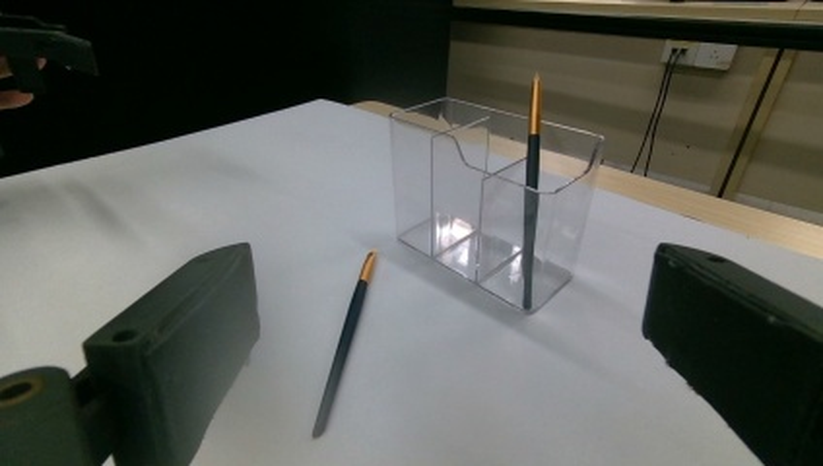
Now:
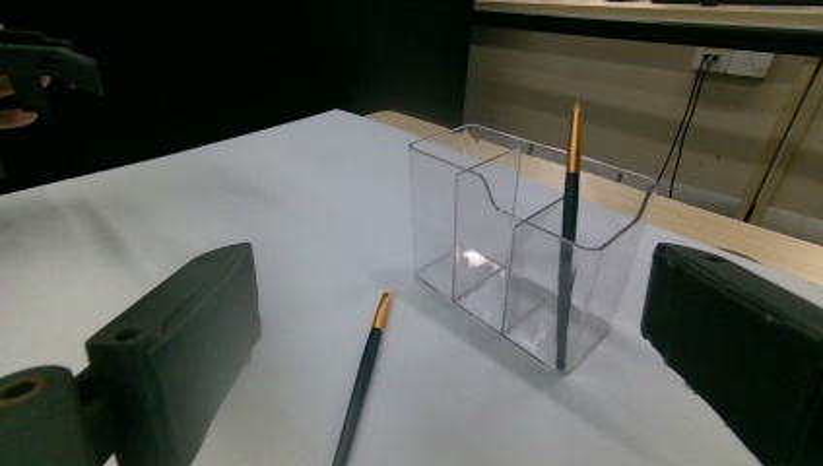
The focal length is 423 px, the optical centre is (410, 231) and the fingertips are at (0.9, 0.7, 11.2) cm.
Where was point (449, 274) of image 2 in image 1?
[428, 235]
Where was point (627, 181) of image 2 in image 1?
[583, 144]
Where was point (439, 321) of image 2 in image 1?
[420, 275]
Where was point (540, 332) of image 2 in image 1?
[510, 281]
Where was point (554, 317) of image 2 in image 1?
[520, 263]
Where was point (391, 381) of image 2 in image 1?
[376, 324]
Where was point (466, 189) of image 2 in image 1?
[440, 149]
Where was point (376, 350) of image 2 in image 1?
[362, 298]
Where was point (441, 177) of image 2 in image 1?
[418, 141]
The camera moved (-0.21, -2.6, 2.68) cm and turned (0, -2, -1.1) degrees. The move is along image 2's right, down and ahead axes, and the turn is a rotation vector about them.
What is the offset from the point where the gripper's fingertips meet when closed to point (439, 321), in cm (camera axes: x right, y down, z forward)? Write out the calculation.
In image 1: (420, 275)
Lens distortion: small
Without the rotation = (420, 275) rotated by (0, 2, 1.1) degrees = (434, 275)
Shift in y = 275 - 321 = -46 px
Pixels from centre = 275 - 231 = 44 px
Depth = (focal length * move down - pixels from centre * move ahead) / shift = (423 * (-2.6) - 44 * 2.68) / (-46) = (-1099.8 - 117.92) / (-46) = -1217.72 / (-46) = 26.5 cm
Right of the camera = (x - centre x) * depth / focal length = (439 - 410) * 26.5 / 423 = 1.8 cm
Down from the camera = (y - centre y) * depth / focal length = (321 - 231) * 26.5 / 423 = 5.6 cm
From the fingertips = (right, down, depth) - fingertips = (1.8, 5.6, 26.5) - (0.9, 0.7, 11.2) = (0.9, 4.9, 15.3) cm
Between the fingers? no
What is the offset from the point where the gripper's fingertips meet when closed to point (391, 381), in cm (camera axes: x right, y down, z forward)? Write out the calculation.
In image 1: (376, 324)
Lens distortion: small
Without the rotation = (376, 324) rotated by (0, 2, 1.1) degrees = (389, 323)
Shift in y = 323 - 381 = -58 px
Pixels from centre = 323 - 231 = 92 px
Depth = (focal length * move down - pixels from centre * move ahead) / shift = (423 * (-2.6) - 92 * 2.68) / (-58) = (-1099.8 - 246.56) / (-58) = -1346.36 / (-58) = 23.2 cm
Right of the camera = (x - centre x) * depth / focal length = (391 - 410) * 23.2 / 423 = -1.0 cm
Down from the camera = (y - centre y) * depth / focal length = (381 - 231) * 23.2 / 423 = 8.2 cm
From the fingertips = (right, down, depth) - fingertips = (-1.0, 8.2, 23.2) - (0.9, 0.7, 11.2) = (-1.9, 7.5, 12.0) cm
Between the fingers? no
